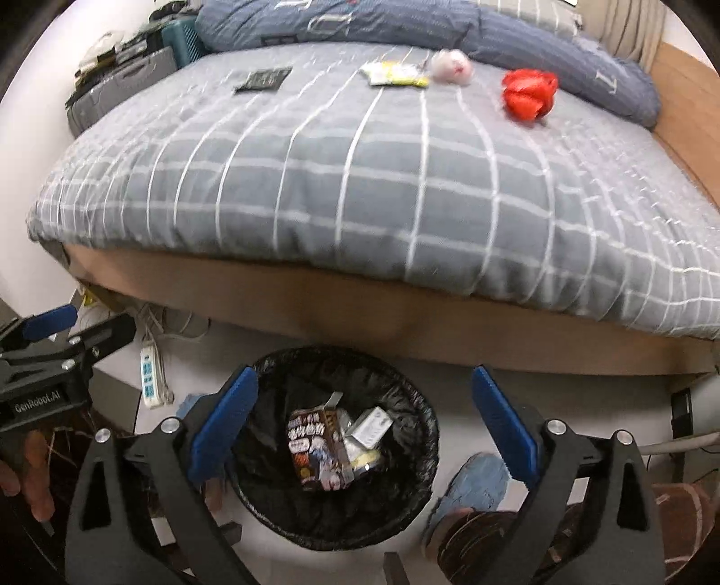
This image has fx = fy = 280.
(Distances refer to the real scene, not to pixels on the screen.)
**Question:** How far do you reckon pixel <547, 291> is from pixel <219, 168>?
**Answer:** 10.6 in

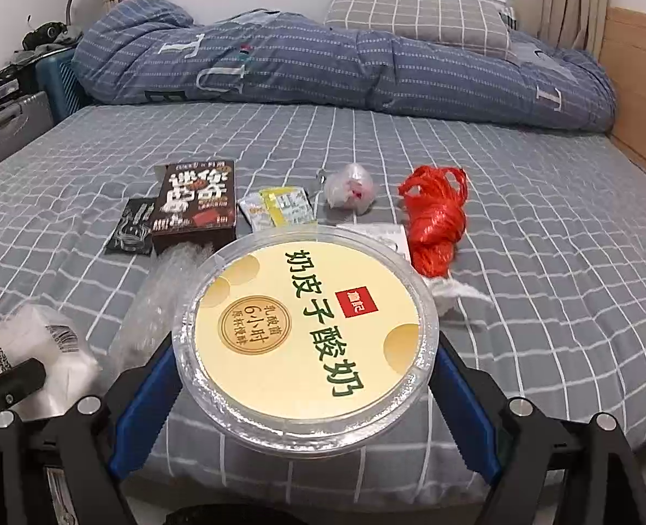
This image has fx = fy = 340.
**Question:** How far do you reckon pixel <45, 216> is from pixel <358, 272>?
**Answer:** 20.5 in

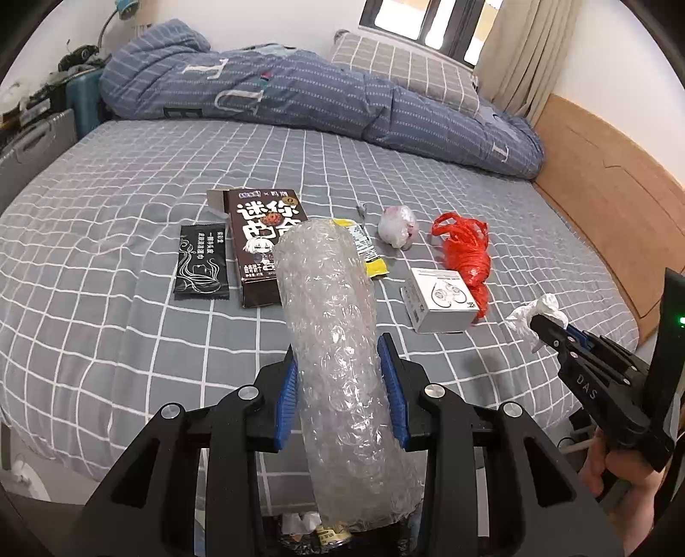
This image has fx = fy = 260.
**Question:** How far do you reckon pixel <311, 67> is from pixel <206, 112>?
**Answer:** 13.9 in

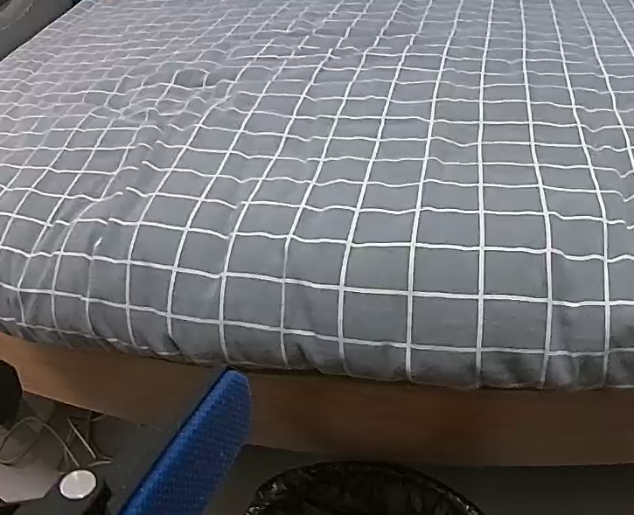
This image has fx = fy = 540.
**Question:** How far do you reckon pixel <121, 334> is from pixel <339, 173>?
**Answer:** 9.5 in

